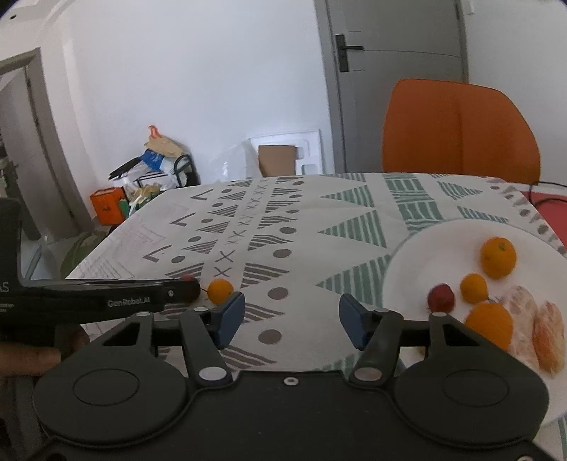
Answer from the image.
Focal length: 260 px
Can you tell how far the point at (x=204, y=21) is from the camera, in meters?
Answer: roughly 1.188m
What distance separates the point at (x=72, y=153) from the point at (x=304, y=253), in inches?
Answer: roughly 106.5in
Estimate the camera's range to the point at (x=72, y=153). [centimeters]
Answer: roughly 178.0cm
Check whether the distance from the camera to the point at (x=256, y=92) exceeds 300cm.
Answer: no
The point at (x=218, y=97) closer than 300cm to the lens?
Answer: yes
